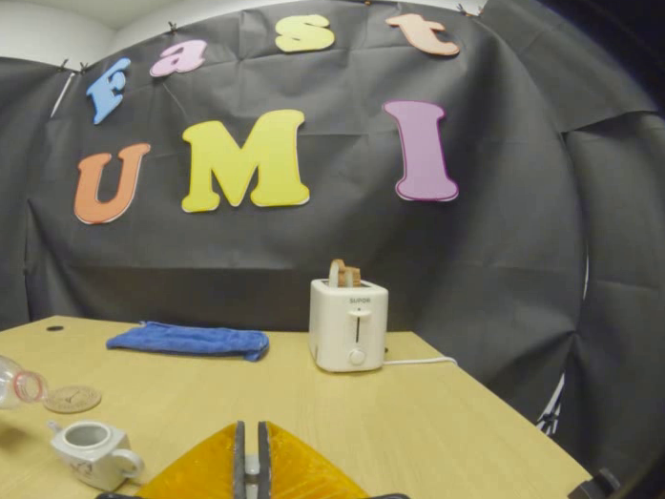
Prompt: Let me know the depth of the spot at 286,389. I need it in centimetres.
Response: 41.0 centimetres

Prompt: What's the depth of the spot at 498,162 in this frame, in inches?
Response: 26.2 inches

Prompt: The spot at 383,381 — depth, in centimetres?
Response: 45.1 centimetres

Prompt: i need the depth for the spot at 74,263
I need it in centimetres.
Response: 73.6 centimetres

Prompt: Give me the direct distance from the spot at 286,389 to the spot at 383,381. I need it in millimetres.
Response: 160 millimetres

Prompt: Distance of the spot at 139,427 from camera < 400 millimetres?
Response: yes

